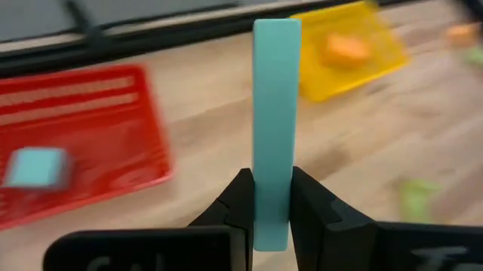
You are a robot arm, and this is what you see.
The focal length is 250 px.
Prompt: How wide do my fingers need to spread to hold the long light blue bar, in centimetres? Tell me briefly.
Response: roughly 1.4 cm

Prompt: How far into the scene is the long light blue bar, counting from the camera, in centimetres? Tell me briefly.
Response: Approximately 7.5 cm.

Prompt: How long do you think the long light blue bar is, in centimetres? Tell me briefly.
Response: 8.3 cm end to end.

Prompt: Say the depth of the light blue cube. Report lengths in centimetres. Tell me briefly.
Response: Roughly 19.8 cm.

